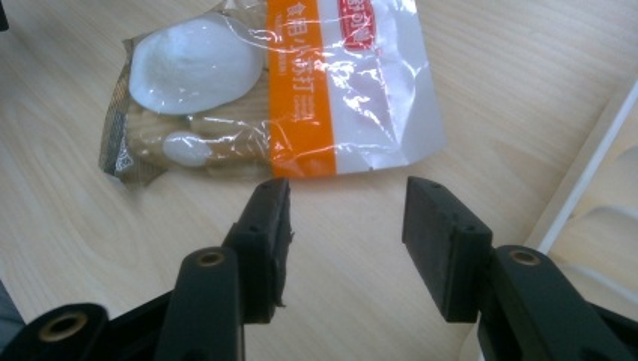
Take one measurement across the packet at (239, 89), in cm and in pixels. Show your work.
Physical size ~ 20.0 cm
Edges: (113, 95), (430, 81)
Size in pixels = sqrt((430 - 113)**2 + (95 - 81)**2) = 317 px
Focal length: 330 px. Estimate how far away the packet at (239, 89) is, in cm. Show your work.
Distance = focal length * physical size / size in pixels = 330 * 20.0 / 317 = 20.8 cm
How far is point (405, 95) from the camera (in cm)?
19.2
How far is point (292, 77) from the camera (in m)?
0.20
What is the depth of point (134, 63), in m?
0.21
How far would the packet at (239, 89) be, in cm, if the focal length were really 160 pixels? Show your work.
Distance = focal length * physical size / size in pixels = 160 * 20.0 / 317 = 10.1 cm
